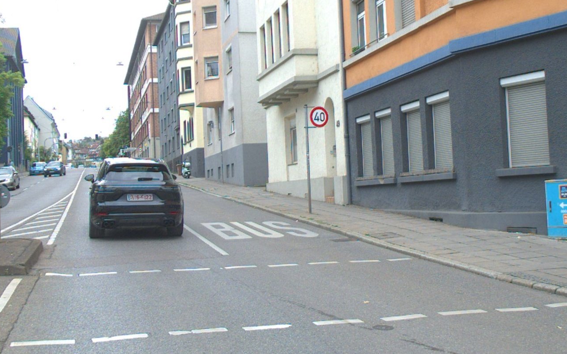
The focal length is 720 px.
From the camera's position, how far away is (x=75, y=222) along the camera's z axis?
787 inches

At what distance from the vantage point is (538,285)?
30.1ft

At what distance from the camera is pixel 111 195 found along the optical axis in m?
14.2

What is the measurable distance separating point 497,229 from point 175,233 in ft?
21.9

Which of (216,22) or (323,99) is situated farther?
(216,22)

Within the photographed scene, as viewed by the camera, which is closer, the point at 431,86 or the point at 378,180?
the point at 431,86

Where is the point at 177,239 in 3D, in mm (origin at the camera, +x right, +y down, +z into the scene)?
(-2261, 1268, 15389)

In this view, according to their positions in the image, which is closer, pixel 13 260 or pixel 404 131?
pixel 13 260

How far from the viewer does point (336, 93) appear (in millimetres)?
22996

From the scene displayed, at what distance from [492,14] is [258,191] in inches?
768

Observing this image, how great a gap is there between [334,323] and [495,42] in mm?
9027

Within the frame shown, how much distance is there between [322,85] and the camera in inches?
963

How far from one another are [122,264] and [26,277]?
1912 millimetres

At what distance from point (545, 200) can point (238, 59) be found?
25614mm

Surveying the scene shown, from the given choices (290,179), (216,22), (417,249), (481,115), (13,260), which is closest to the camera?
(13,260)

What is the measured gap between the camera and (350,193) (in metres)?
22.3

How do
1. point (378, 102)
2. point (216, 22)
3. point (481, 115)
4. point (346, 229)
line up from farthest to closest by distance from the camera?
point (216, 22) > point (378, 102) > point (346, 229) > point (481, 115)

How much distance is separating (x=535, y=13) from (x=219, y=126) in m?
31.1

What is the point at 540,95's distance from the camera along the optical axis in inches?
548

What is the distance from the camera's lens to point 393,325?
7174 millimetres

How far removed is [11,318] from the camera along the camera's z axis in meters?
7.39

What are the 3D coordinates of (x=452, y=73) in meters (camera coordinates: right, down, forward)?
(3.76, -2.21, 15.79)

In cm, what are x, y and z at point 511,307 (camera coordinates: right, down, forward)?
(257, 140, 805)
